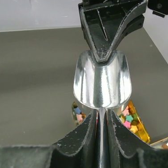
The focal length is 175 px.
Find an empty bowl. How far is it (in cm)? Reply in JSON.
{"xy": [102, 82], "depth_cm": 19.2}
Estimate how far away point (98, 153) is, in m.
0.104
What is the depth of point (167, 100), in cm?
61.0
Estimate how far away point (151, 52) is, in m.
0.739
